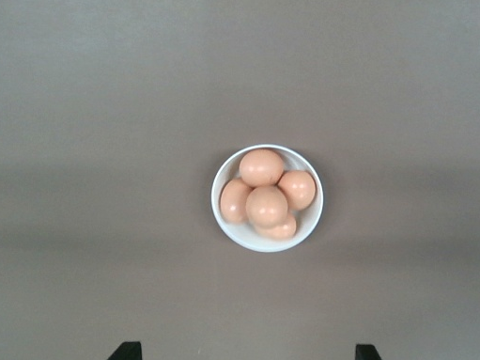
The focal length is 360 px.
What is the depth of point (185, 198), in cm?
44.1
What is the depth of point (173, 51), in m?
0.382
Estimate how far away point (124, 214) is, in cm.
45.1
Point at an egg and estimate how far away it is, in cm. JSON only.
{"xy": [261, 165], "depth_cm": 37.2}
